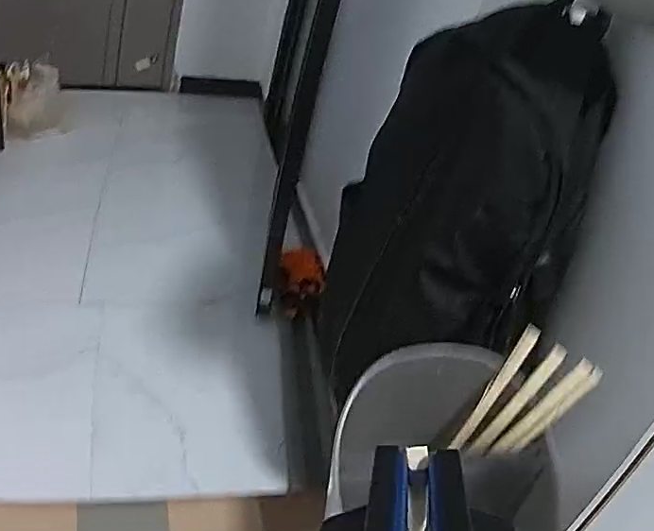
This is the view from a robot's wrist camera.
What is the Euclidean distance between the long black bag @ (490, 182) and the pale tiled floor @ (111, 286)? Use a full sentence. The estimated distance from the pale tiled floor @ (111, 286) to the long black bag @ (490, 182) is 93.1 cm.
Report the depth value at the long black bag @ (490, 182). Use a full sentence. The z-distance from the camera to the long black bag @ (490, 182) is 42.1 cm.
What margin of depth does point (268, 245) have over the grey utensil holder @ (414, 400)? Use a full sentence. The extra depth of point (268, 245) over the grey utensil holder @ (414, 400) is 80.3 cm.
How much greater is the camera distance to point (315, 302) than to point (507, 64)? Tell me briefly. The extra depth of point (315, 302) over point (507, 64) is 72.0 cm.
i need the depth for the pale tiled floor @ (111, 286)
Use a full sentence. From where the picture was taken, the pale tiled floor @ (111, 286) is about 115.2 cm away.
